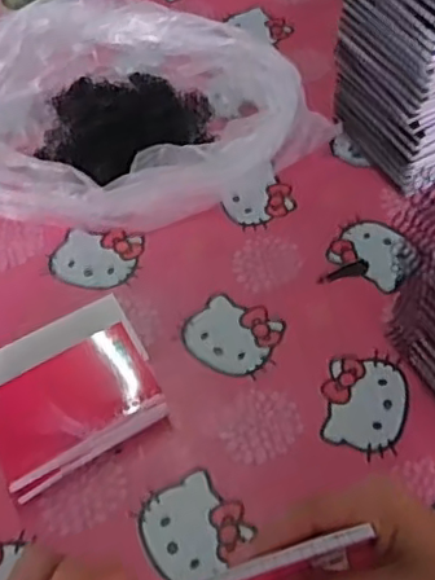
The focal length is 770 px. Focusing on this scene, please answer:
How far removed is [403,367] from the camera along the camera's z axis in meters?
0.693

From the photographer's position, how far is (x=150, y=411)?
0.669 m

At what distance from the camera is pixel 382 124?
764mm

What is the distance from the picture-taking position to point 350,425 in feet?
2.199

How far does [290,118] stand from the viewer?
80.6 cm

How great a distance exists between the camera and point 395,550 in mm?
393

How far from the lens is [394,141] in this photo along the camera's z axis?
2.482ft

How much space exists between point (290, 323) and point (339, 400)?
0.086 metres

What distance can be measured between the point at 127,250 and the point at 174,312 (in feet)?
0.293

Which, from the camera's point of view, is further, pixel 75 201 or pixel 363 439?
pixel 75 201

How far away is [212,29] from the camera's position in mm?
824

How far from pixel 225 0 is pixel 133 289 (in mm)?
471

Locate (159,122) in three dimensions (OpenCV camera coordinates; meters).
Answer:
(-0.064, -0.188, 0.839)

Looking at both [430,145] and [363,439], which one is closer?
[363,439]

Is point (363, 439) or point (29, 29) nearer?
point (363, 439)

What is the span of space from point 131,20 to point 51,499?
484 mm

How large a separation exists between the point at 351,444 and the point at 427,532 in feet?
0.865

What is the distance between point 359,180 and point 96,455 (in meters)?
0.387

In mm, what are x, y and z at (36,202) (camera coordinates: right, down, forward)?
(-181, -90, 776)

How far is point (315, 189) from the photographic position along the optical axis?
80.9 centimetres

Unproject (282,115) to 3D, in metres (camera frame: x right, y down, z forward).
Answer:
(0.070, -0.186, 0.797)
